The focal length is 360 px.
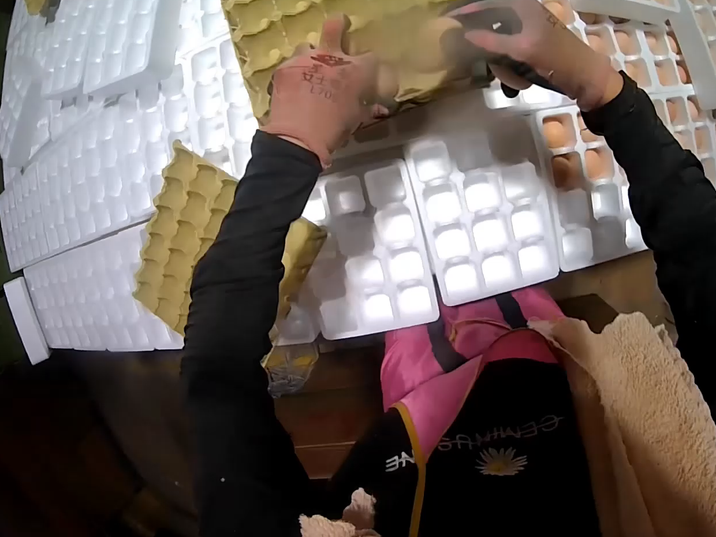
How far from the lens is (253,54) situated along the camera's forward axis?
34.1 cm

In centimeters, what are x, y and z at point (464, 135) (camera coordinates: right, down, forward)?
(14.2, -18.0, 44.2)

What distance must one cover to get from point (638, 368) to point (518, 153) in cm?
34.5

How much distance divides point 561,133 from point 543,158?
0.228 feet

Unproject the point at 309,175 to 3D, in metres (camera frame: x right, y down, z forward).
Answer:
(-0.038, -0.070, 0.264)

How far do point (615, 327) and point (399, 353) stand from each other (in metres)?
0.373

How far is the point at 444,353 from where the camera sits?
1.517 ft

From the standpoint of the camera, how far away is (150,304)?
0.562 metres

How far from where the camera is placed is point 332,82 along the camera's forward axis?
0.252 meters

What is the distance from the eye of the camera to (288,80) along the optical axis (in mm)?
255

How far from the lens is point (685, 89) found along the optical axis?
1.117ft

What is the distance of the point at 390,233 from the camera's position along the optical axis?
0.562m

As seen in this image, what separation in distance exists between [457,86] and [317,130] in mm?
222

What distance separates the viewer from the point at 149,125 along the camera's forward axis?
0.511m

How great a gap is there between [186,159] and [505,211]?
475 mm

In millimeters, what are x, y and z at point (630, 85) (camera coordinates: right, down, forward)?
(201, -134, 178)

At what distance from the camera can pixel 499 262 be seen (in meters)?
0.541
